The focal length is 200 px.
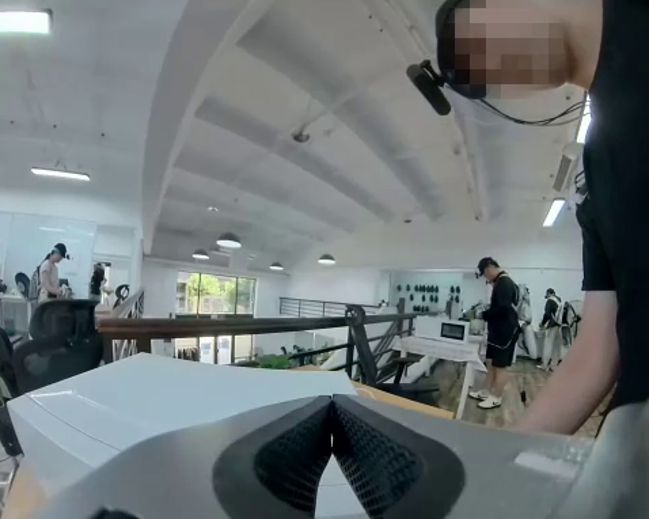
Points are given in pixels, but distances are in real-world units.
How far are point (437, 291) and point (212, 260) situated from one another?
6.960m

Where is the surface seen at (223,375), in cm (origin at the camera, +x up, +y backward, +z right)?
(-22.1, -33.9, -20.2)

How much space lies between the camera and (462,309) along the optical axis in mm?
4724

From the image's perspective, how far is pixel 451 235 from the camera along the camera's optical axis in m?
4.803

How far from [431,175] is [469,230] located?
207.5 cm

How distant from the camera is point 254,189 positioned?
4397 millimetres

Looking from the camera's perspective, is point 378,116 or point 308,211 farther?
point 308,211

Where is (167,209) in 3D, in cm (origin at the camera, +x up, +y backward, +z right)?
(150.3, -499.4, -433.1)

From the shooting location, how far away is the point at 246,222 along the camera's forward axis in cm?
599.7

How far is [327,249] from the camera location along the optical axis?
6.664 m

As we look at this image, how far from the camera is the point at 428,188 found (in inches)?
157.23

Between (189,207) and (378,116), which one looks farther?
(189,207)

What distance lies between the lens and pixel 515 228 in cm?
385.9

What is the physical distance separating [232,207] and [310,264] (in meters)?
2.955

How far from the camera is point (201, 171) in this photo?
370.5cm

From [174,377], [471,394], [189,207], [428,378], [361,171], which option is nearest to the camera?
[174,377]

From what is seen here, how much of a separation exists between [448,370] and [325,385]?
12.432 feet

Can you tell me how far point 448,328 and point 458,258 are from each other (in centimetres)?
342.4

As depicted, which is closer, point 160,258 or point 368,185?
point 368,185

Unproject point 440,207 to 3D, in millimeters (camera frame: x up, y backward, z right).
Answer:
(1373, -4694, 2852)

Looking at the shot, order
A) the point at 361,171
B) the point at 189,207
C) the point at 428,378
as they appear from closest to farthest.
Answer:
the point at 428,378 → the point at 361,171 → the point at 189,207

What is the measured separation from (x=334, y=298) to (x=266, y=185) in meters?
3.630

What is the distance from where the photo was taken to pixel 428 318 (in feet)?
7.040
